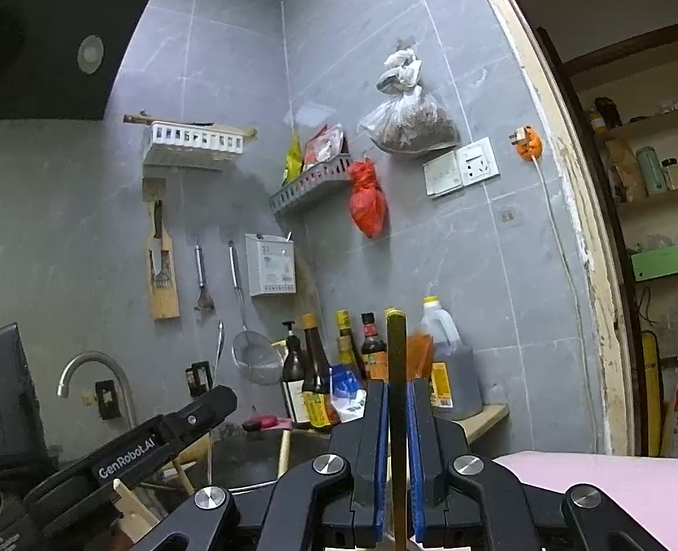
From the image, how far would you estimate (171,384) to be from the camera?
0.799 m

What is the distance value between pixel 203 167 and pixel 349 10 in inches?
26.26

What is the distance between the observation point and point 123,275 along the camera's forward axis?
782 mm

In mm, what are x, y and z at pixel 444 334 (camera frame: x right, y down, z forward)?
(205, 116, 723)

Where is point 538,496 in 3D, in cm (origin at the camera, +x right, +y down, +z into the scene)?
(4.3, 5.0, 6.6)

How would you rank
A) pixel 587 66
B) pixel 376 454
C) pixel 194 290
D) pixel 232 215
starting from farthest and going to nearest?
pixel 587 66 > pixel 232 215 > pixel 194 290 > pixel 376 454

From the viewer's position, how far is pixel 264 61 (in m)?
1.193

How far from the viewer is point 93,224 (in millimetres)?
755

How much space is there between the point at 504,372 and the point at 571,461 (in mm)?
365

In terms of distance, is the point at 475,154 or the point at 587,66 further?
the point at 587,66

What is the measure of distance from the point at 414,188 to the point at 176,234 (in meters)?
0.590

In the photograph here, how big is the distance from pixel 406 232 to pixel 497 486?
2.733 ft

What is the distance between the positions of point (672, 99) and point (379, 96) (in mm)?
1635

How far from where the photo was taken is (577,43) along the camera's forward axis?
4.775 ft

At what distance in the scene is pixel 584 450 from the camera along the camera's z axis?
570mm

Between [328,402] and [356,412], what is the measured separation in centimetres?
6.6

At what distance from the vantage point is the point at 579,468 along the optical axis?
324 millimetres

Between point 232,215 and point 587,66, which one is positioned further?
point 587,66

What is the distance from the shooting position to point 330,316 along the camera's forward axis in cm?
107.0

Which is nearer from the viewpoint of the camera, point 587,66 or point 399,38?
point 399,38

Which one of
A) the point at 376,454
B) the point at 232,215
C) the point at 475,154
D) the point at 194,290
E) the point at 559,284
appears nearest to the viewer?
the point at 376,454

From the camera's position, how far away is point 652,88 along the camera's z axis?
128.6 centimetres

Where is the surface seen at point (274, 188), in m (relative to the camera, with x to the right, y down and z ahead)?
(-0.197, -0.262, 1.120)
